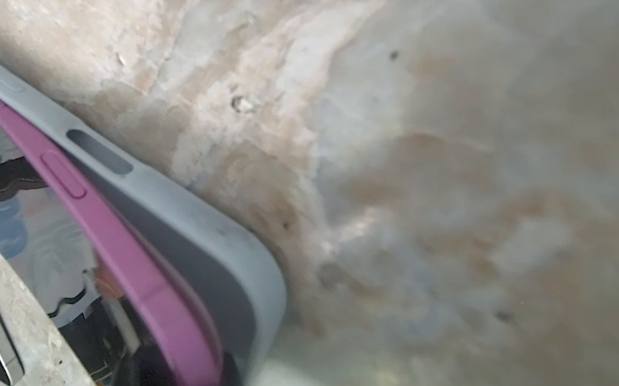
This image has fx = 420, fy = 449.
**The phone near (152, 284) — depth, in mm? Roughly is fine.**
78 mm.

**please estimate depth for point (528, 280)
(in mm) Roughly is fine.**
73 mm.

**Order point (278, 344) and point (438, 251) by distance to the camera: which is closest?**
Point (438, 251).

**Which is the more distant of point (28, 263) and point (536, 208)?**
Point (28, 263).

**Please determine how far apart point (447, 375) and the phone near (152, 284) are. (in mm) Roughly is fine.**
54 mm.

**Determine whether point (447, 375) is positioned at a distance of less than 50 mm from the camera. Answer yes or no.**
No.

